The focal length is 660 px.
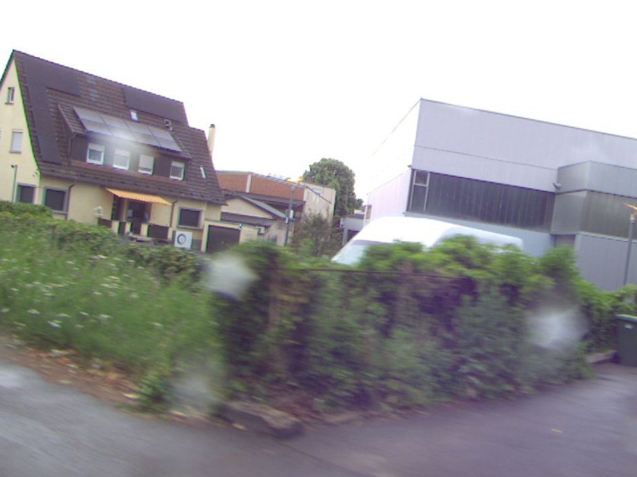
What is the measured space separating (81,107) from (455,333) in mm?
43084

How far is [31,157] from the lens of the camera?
140 feet

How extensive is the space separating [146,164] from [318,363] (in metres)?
43.6

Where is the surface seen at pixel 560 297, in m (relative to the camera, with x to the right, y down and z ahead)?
(4.08, 0.96, 10.63)

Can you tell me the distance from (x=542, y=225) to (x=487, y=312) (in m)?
41.2

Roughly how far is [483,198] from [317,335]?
42441mm

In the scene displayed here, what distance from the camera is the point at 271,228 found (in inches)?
2467

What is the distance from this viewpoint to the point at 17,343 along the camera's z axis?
7.28 meters

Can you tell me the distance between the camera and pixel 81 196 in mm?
43802

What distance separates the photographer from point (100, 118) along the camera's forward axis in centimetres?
4640

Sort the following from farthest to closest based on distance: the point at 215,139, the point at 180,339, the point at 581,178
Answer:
the point at 215,139, the point at 581,178, the point at 180,339

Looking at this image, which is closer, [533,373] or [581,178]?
[533,373]

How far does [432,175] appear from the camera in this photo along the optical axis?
46529 mm

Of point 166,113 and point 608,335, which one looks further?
point 166,113

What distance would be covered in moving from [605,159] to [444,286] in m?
43.8

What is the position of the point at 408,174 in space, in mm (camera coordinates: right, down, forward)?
(6596, -4498, 47622)

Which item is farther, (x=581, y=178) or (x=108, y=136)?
(x=108, y=136)

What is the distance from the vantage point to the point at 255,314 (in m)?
5.55

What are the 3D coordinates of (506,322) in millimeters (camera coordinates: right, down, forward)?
(2366, 1016, 8039)

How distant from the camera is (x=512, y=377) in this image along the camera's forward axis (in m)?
8.30

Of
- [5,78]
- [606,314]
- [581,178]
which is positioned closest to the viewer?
[606,314]

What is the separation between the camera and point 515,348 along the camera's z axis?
836cm

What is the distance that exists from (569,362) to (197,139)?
158 feet
